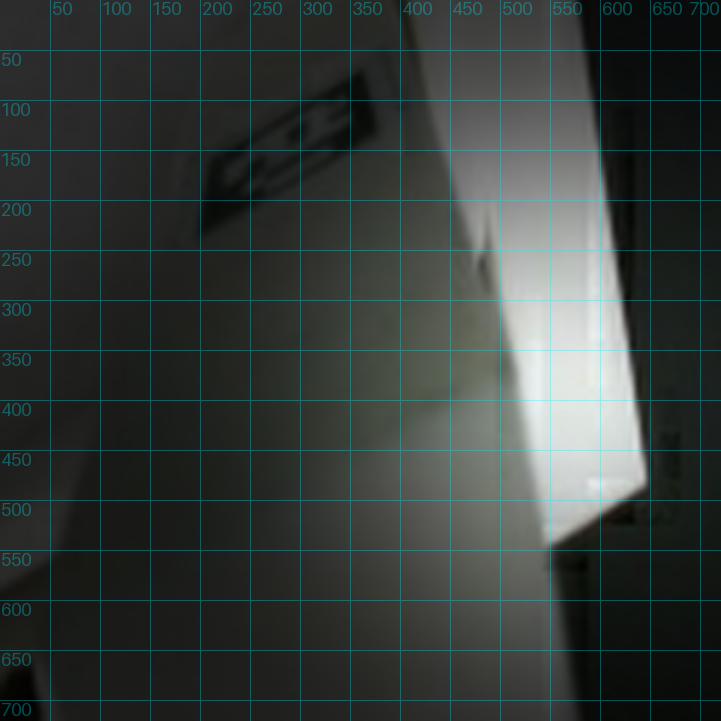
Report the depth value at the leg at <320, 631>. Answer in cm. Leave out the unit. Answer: 6.2
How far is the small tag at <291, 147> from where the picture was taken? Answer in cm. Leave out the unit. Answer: 10.8
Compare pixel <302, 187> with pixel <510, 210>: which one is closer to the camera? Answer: pixel <302, 187>
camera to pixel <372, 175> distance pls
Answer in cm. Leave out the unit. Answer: 9.0
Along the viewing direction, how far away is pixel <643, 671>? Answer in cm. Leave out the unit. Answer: 21.2
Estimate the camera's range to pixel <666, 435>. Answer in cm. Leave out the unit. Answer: 20.0
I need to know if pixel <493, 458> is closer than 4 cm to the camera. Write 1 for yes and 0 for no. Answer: 0
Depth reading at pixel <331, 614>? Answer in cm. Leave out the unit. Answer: 6.1
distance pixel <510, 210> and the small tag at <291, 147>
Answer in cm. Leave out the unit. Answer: 6.3
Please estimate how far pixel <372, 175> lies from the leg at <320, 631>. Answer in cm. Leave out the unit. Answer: 3.5
